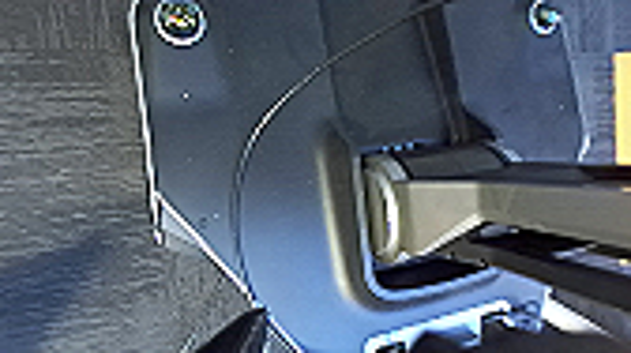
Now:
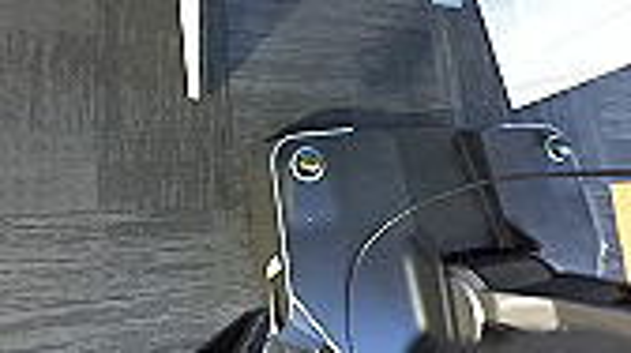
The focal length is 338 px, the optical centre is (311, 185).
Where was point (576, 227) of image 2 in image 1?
[555, 117]
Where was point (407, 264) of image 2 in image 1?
[318, 155]
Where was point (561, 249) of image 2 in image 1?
[532, 143]
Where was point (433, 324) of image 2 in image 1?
[346, 230]
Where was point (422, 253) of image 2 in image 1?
[335, 140]
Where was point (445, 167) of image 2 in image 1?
[390, 38]
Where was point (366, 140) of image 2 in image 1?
out of view
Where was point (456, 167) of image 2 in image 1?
[406, 39]
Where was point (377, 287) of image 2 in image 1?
[281, 185]
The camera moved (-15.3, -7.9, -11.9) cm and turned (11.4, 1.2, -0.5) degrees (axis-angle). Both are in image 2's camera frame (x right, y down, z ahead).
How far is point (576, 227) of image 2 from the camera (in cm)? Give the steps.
In image 1: (555, 117)
Lens distortion: small
With the camera's turn undone = (555, 117) rotated by (-11.4, -1.2, 0.5) degrees = (540, 188)
Shift in y = 188 − 227 = -39 px
Pixels from centre = 188 − 185 = 3 px
Depth = (focal length × move down − pixels from centre × move ahead) / shift = (338 × (-7.9) − 3 × (-11.9)) / (-39) = (-2670.2 − (-35.7)) / (-39) = -2634.5 / (-39) = 67.6 cm
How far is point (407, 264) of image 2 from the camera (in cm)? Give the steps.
In image 1: (318, 155)
Lens distortion: small
With the camera's turn undone = (318, 155) rotated by (-11.4, -1.2, 0.5) degrees = (311, 223)
Shift in x = 311 − 407 = -96 px
Pixels from centre = 311 − 311 = 0 px
Depth = (focal length × move right − pixels from centre × move ahead) / shift = (338 × (-15.3) − 0 × (-11.9)) / (-96) = (-5171.4 − 0) / (-96) = -5171.4 / (-96) = 53.9 cm
